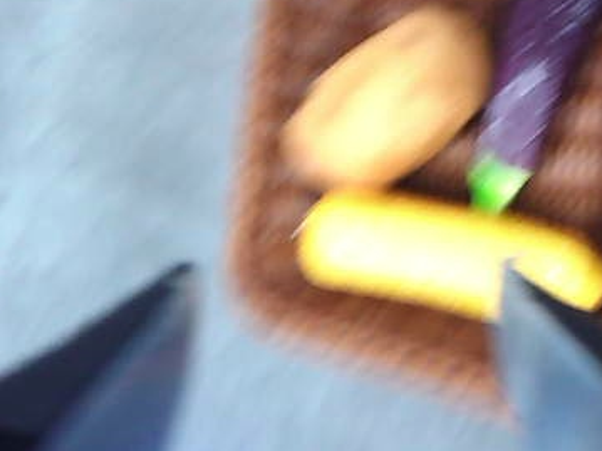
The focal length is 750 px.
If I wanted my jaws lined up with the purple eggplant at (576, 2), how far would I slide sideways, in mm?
86 mm to the right

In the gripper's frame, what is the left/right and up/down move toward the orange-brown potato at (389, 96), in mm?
13 mm to the right; 24 mm down

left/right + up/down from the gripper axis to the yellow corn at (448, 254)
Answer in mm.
37 mm to the right; 87 mm down

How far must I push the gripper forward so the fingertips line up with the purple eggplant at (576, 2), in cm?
18.5 cm

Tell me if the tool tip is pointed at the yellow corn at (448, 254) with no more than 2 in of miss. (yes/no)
No

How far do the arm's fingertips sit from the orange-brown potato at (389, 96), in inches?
7.0 in

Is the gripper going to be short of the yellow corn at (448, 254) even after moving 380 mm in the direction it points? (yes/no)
No

